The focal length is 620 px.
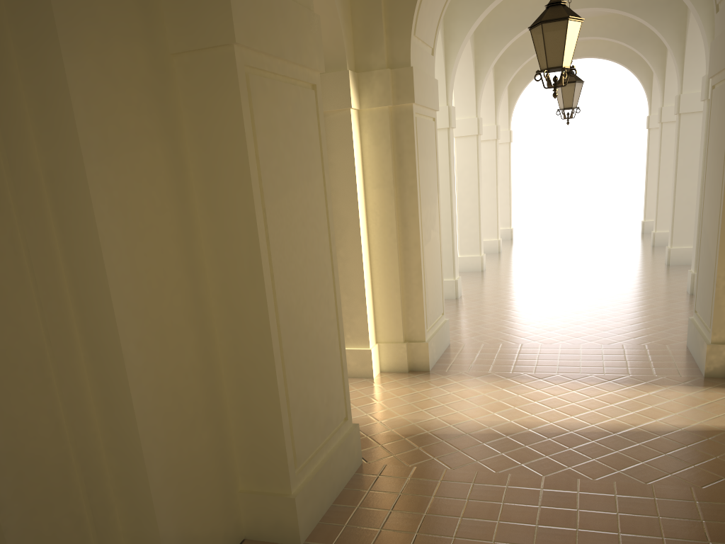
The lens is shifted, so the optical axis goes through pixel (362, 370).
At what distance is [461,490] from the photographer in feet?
18.1

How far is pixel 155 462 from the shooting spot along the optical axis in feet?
12.9

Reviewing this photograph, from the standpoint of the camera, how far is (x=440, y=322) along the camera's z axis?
9.71 m

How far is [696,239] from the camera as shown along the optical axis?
12.0m

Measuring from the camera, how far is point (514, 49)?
18.8m

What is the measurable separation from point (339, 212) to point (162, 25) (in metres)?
4.44

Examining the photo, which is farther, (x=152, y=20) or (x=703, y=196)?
(x=703, y=196)

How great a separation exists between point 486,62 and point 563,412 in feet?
39.2

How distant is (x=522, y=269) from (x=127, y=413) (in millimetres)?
14707

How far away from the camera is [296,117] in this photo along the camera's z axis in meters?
4.74

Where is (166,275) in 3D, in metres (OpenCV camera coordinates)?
(-1.27, -0.61, 4.01)

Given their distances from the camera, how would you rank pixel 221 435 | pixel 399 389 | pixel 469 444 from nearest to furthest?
pixel 221 435 < pixel 469 444 < pixel 399 389

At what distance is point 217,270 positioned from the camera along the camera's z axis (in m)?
4.41

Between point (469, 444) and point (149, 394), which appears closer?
point (149, 394)

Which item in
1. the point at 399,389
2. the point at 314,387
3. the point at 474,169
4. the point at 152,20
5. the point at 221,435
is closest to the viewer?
the point at 152,20

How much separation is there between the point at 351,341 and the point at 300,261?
395cm

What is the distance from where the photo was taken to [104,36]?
11.3ft

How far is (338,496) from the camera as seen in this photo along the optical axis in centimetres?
558

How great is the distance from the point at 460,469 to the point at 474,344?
448cm

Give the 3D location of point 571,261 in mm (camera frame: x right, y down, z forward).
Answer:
(5961, -3131, 17666)

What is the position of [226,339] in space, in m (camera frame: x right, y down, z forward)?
(-1.00, -0.23, 4.57)

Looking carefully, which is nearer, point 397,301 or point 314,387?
point 314,387

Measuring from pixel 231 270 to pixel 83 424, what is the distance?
1.43 m
